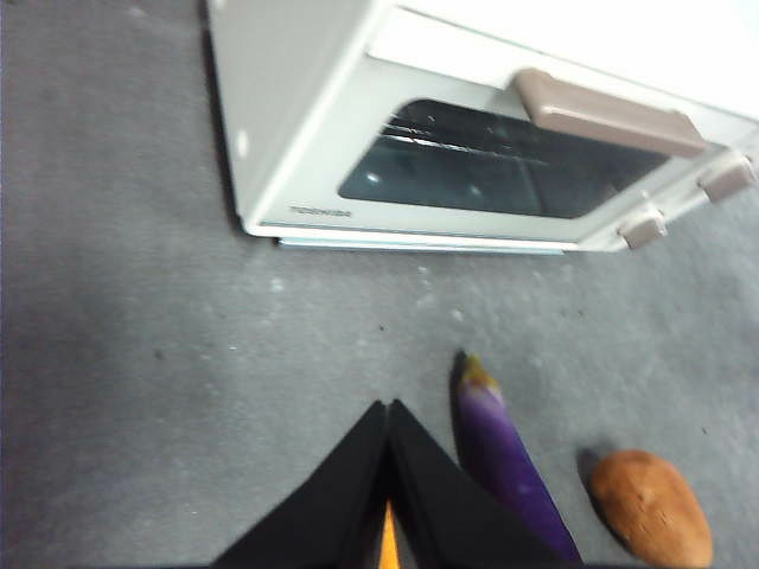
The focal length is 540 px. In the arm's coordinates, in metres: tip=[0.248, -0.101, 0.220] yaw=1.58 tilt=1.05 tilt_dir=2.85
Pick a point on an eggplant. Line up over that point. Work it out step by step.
Eggplant: pixel (509, 455)
Spot straight below the gripper: (208, 553)
Error right in the picture ≈ 0.167 m
Error up in the picture ≈ 0.061 m
Picture right, in the arm's axes = (cos(yaw), sin(yaw)) = (cos(1.58), sin(1.58)) = (-0.009, 1.000)
Picture up, in the arm's axes = (-sin(yaw), cos(yaw)) = (-1.000, -0.009)
Move = error right * picture right + error up * picture up = 0.167 * (-0.009, 1.000) + 0.061 * (-1.000, -0.009) = (-0.063, 0.166) m
Target = tip + move = (0.248, -0.101) + (-0.063, 0.166) = (0.185, 0.065) m
Length of the move = sqrt((-0.063)^2 + 0.166^2) = 0.178 m
Lined up before moving (within 0.02 m)? 0.178 >= 0.02, so no
